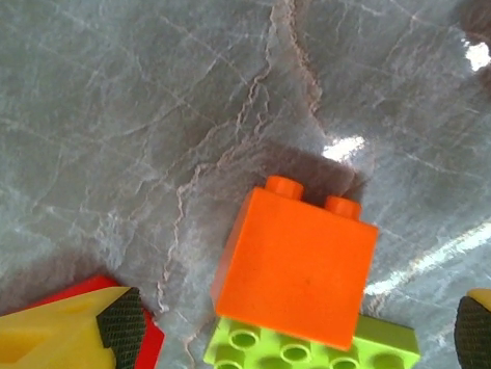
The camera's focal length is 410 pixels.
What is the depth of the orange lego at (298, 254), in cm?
9.0
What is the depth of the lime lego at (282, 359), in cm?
13.1
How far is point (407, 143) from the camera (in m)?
0.10
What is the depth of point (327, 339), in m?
0.09
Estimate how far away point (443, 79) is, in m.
0.09
